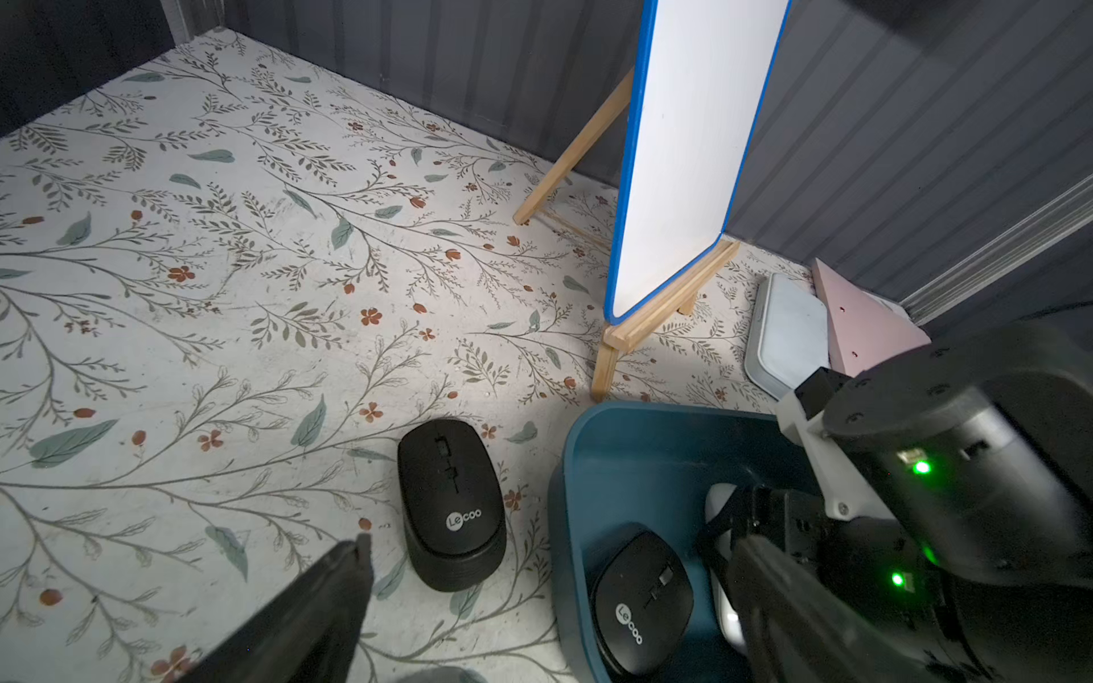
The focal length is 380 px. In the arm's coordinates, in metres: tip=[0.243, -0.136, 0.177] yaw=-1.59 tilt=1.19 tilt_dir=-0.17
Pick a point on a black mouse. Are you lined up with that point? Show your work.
Black mouse: pixel (642, 604)
Going straight down, the gripper lands at: (443, 626)
Gap right in the picture: about 0.110 m
Gap up in the picture: about 0.010 m
Picture right, in the arm's axes = (cos(yaw), sin(yaw)) = (cos(-1.59), sin(-1.59)) = (-0.019, -1.000)
Picture up, in the arm's axes = (-sin(yaw), cos(yaw)) = (1.000, -0.019)
Move = gap right * picture right + gap up * picture up = 0.110 * (-0.019, -1.000) + 0.010 * (1.000, -0.019) = (0.008, -0.110) m
Target = tip + move = (0.243, -0.136) + (0.008, -0.110) = (0.251, -0.246) m
Length of the move = sqrt(0.008^2 + (-0.110)^2) = 0.110 m
Lined up (within 0.02 m)? 0.110 >= 0.02, so no
